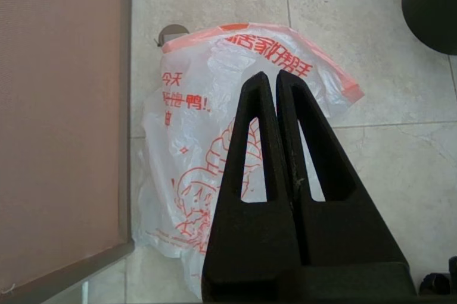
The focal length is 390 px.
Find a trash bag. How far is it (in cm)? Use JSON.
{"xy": [218, 56], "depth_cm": 50.0}
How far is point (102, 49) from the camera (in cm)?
55.6
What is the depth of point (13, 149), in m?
0.343
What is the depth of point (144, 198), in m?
0.583
